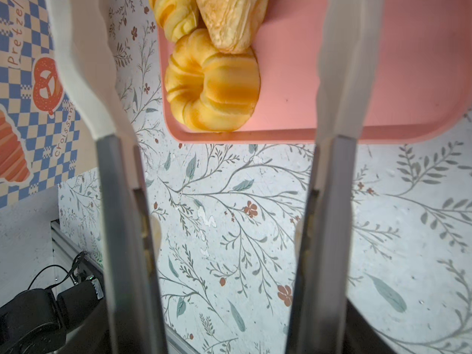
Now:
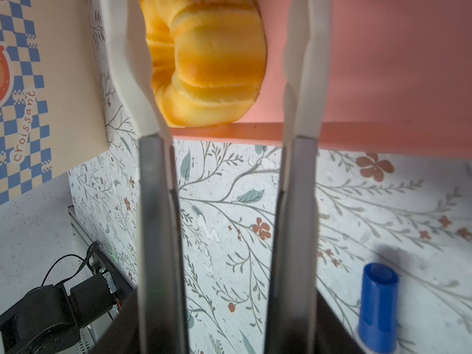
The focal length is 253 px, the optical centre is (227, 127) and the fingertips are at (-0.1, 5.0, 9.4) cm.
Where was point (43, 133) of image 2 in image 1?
[74, 136]
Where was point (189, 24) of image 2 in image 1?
[216, 64]
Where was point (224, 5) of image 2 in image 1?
[238, 54]
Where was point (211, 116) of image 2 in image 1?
[223, 124]
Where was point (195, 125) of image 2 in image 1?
[211, 129]
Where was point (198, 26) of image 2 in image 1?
[222, 66]
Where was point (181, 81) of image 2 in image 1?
[207, 98]
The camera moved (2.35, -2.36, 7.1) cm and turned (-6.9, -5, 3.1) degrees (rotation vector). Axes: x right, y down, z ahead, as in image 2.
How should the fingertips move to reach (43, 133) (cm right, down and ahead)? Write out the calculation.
Match in image 1: (74, 136)
Lens distortion: small
Without the rotation = (74, 136) rotated by (6.9, 5, -3.1) degrees = (102, 113)
Disparity in x = 102 - 43 = 59 px
Pixels from centre = 102 - 227 = -125 px
Depth = (focal length * move right - pixels from centre * move ahead) / disparity = (253 * 2.35 - (-125) * 7.1) / 59 = (594.55 - (-887.5)) / 59 = 1482.05 / 59 = 25.1 cm
Right of the camera = (x - centre x) * depth / focal length = (43 - 227) * 25.1 / 253 = -18.3 cm
Down from the camera = (y - centre y) * depth / focal length = (133 - 127) * 25.1 / 253 = 0.6 cm
Offset = (right, down, depth) - fingertips = (-18.3, 0.6, 25.1) - (-0.1, 5.0, 9.4) = (-18.2, -4.4, 15.7) cm
Would closing now pinch that exact spot? no
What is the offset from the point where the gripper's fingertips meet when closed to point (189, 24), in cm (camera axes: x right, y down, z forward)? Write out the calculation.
Match in image 1: (216, 64)
Lens distortion: small
Without the rotation = (216, 64) rotated by (6.9, 5, -3.1) degrees = (234, 31)
Disparity in x = 234 - 189 = 45 px
Pixels from centre = 234 - 227 = 7 px
Depth = (focal length * move right - pixels from centre * move ahead) / disparity = (253 * 2.35 - 7 * 7.1) / 45 = (594.55 - 49.7) / 45 = 544.85 / 45 = 12.1 cm
Right of the camera: about -1.8 cm
Down from the camera: about -4.6 cm
Offset = (right, down, depth) - fingertips = (-1.8, -4.6, 12.1) - (-0.1, 5.0, 9.4) = (-1.7, -9.6, 2.7) cm
Would closing now pinch that exact spot? no
